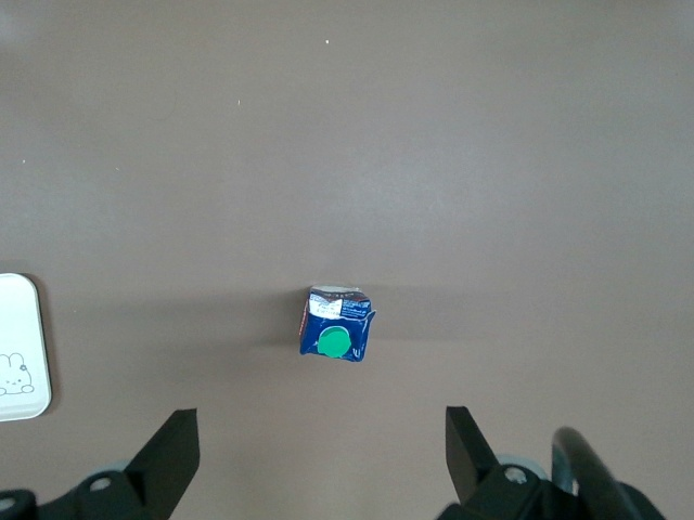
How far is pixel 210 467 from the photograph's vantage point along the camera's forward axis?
65.1 cm

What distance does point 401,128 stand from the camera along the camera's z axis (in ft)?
2.042

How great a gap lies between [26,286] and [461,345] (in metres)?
0.657

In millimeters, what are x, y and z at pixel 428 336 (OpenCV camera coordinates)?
(122, 115, 645)

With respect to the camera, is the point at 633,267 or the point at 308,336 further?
the point at 633,267

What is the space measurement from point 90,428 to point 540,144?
81.4 centimetres

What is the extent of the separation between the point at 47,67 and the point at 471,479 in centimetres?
75.8

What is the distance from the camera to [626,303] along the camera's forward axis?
0.649 m

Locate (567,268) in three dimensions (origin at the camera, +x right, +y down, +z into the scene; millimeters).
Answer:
(336, 10, 643)

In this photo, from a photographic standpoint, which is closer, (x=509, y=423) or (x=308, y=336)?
(x=308, y=336)

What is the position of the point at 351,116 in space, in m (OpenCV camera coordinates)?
(0.004, -0.215, 0.619)

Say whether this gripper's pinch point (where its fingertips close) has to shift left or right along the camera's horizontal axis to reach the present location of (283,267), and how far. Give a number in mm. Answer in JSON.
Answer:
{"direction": "left", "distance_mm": 88}

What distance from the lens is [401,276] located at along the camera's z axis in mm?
638

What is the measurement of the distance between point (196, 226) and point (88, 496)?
1.845 ft

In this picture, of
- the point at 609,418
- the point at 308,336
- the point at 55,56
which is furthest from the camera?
the point at 609,418

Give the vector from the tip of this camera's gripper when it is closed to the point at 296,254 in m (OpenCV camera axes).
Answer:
(-0.068, -0.071, 0.468)

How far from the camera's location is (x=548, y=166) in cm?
63.2

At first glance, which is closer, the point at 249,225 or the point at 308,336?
the point at 308,336

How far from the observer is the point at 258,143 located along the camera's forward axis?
2.030ft

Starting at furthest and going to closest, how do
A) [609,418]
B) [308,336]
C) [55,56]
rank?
[609,418] → [55,56] → [308,336]

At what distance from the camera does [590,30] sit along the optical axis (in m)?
0.619

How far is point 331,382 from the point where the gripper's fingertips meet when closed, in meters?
0.500

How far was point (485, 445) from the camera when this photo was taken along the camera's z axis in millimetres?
118

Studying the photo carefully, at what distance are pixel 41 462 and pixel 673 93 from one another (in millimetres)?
1119

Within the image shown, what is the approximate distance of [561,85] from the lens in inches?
24.55

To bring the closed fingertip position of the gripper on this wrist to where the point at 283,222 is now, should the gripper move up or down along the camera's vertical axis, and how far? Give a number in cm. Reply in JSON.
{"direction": "up", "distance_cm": 11.8}

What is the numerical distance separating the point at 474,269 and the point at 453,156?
173 mm
